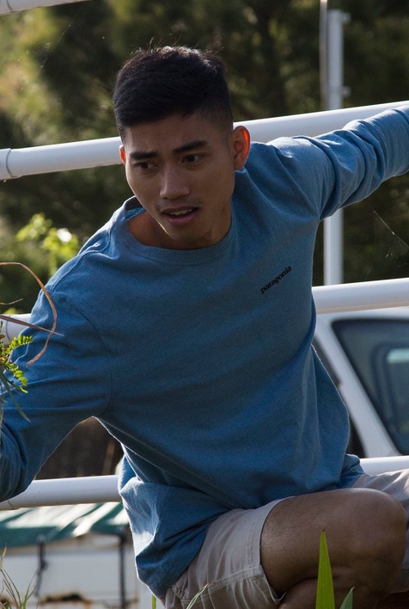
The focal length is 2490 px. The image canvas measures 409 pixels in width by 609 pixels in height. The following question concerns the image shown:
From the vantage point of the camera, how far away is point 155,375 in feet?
15.4

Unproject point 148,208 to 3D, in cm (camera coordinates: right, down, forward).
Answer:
(-11, -18, 470)

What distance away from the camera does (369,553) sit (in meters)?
4.33

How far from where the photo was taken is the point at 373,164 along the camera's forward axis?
534 cm

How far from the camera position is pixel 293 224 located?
16.4ft

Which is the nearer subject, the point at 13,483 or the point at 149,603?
the point at 13,483

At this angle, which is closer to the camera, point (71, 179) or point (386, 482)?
point (386, 482)

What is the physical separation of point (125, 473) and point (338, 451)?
441 millimetres

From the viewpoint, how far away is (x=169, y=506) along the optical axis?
4877mm

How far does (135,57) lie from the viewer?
15.7 ft

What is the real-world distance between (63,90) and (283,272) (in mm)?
12265

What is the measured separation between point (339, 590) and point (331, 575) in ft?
1.19

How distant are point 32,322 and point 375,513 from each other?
0.71 m

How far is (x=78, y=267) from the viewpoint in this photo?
4.70 m

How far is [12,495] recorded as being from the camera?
14.2 feet

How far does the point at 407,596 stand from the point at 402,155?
1.01m

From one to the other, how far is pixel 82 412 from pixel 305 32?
18.9 meters

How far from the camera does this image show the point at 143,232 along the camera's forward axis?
486 centimetres

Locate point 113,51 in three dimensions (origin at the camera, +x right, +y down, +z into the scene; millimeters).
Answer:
(-663, -1852, 18303)

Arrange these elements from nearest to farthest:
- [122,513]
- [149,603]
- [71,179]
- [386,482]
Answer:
[386,482] → [149,603] → [122,513] → [71,179]

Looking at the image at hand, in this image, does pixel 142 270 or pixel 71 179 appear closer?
pixel 142 270

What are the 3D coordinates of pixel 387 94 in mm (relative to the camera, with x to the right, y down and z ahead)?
(1649, -1888, 22402)

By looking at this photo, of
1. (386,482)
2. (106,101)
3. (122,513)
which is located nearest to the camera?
(386,482)
